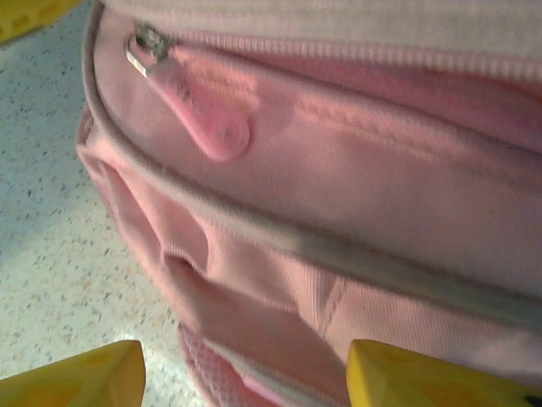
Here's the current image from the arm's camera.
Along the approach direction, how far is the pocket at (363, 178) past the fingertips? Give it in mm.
16 millimetres
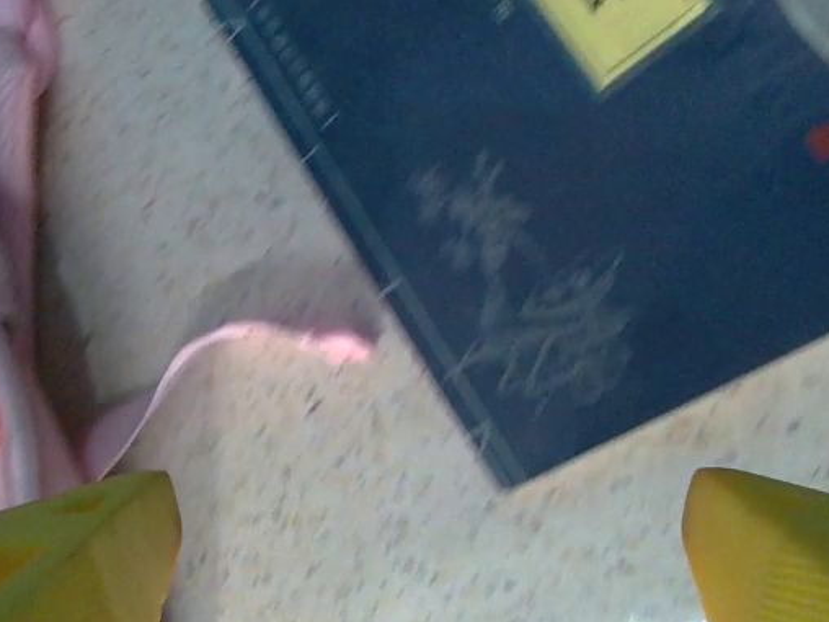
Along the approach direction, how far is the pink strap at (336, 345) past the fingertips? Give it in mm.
107 millimetres
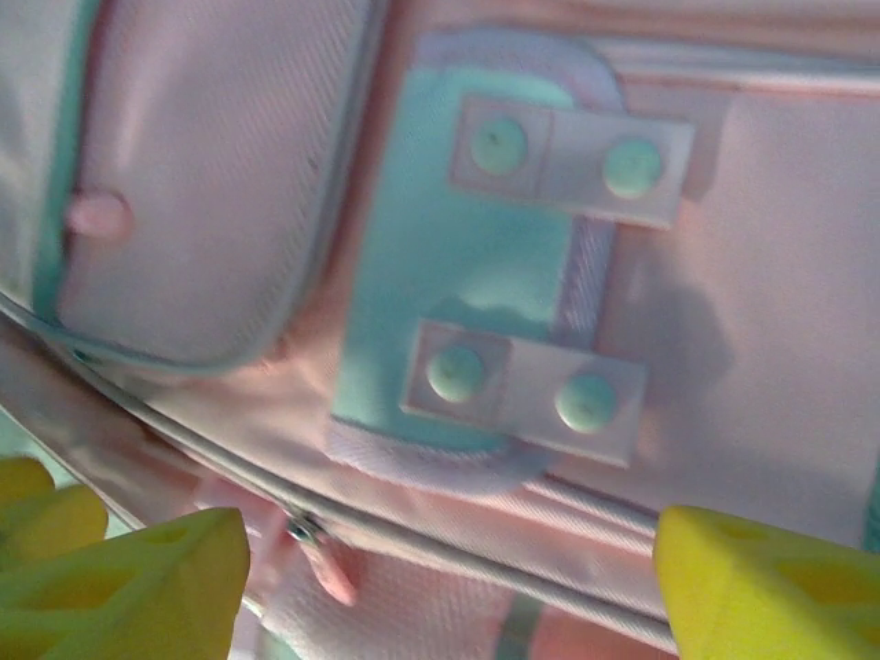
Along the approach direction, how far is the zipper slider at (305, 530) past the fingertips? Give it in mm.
56 millimetres
